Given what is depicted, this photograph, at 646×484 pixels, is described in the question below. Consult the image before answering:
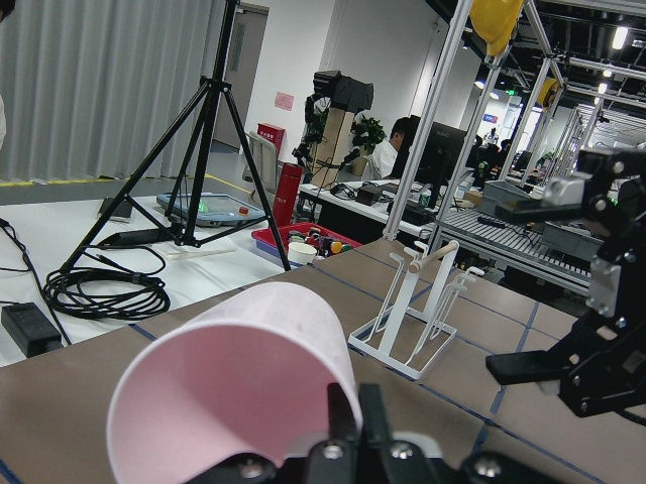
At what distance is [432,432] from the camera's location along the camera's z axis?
627mm

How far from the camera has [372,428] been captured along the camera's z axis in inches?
5.06

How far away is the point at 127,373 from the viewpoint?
0.496 ft

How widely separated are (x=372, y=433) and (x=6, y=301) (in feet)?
2.73

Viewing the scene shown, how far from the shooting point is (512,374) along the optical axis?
294 millimetres

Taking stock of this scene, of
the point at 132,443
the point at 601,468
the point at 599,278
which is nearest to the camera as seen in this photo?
the point at 132,443

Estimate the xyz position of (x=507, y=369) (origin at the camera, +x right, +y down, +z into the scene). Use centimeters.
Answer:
(11.6, 8.0, 29.9)

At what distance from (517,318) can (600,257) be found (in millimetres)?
923

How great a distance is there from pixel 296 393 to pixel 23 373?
452 mm

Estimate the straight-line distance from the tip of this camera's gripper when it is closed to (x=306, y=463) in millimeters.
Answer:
50

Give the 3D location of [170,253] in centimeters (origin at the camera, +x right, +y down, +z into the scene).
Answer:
(-36.8, 2.3, 111.0)

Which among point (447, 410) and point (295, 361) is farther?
point (447, 410)

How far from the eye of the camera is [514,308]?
1.18 metres

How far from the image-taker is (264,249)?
128.4 centimetres

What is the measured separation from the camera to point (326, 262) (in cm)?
113.3

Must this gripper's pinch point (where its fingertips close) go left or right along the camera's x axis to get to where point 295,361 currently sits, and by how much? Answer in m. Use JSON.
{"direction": "left", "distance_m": 0.027}

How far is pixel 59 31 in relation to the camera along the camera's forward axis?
324.0 cm

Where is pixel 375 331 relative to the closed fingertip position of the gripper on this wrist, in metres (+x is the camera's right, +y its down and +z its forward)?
(0.078, 0.099, 0.677)

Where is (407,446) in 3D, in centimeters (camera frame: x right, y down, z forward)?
(2.0, 4.9, 11.4)

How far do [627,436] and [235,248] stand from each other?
94.1 centimetres

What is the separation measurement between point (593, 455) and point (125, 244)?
1.00 m

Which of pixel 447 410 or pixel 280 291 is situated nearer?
pixel 280 291

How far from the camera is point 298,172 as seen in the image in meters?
1.44

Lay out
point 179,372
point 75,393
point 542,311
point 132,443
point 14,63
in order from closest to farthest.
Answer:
point 132,443, point 179,372, point 75,393, point 542,311, point 14,63

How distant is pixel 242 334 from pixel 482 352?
0.78m

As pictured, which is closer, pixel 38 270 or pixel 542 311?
pixel 38 270

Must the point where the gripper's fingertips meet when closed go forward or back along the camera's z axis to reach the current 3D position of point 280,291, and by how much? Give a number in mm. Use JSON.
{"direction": "forward", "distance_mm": 38}
